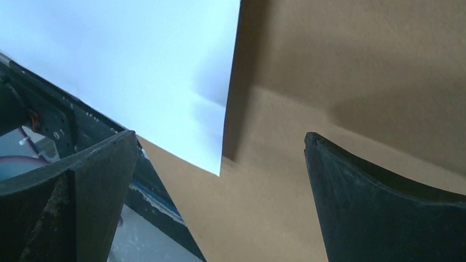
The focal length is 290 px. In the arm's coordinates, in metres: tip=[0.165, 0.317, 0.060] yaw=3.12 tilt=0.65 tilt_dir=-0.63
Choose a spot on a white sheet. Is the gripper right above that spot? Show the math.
White sheet: pixel (111, 16)
Spot straight below the gripper: (260, 100)
Offset right in the image: about -0.105 m
Offset up in the image: about 0.044 m
Image right, in the arm's axes = (cos(yaw), sin(yaw)) = (cos(3.12), sin(3.12)) = (-1.000, 0.022)
Image up, in the arm's axes = (-sin(yaw), cos(yaw)) = (-0.022, -1.000)
Move = offset right * image right + offset up * image up = -0.105 * (-1.000, 0.022) + 0.044 * (-0.022, -1.000) = (0.104, -0.046) m
New position = tip + move = (0.165, 0.317) + (0.104, -0.046) = (0.269, 0.271) m
Distance to move = sqrt(0.104^2 + (-0.046)^2) = 0.114 m
Lined up (within 0.02 m)? 0.114 >= 0.02, so no
